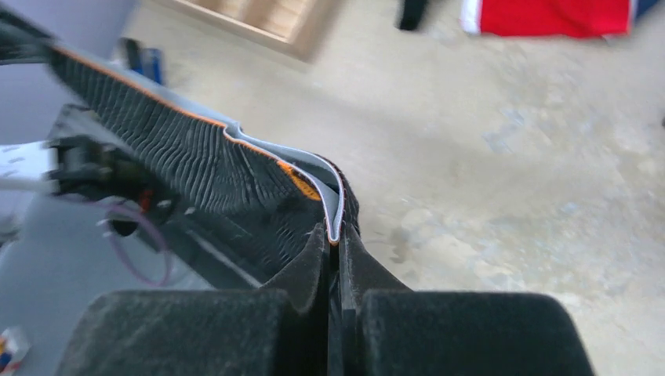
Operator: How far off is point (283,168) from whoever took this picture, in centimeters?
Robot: I'd say 17.7 cm.
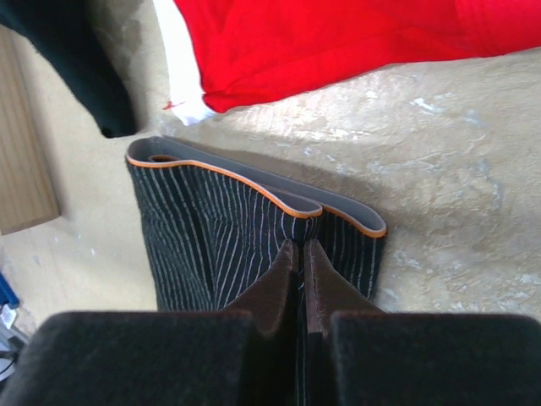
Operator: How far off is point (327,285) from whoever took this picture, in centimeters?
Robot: I'd say 9.4 cm.
